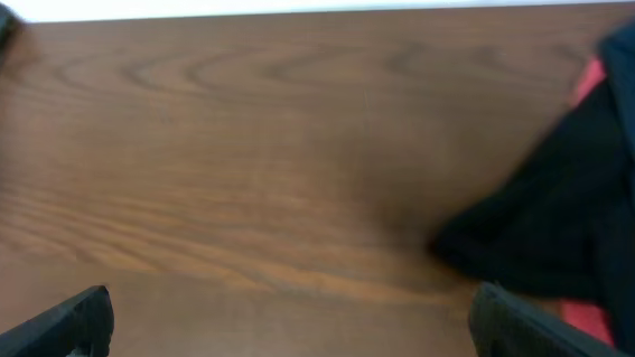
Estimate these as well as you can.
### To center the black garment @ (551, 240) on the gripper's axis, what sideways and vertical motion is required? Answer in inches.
Right: 7.8 inches, down: 3.2 inches

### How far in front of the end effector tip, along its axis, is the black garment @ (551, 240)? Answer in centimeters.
15.9 centimeters

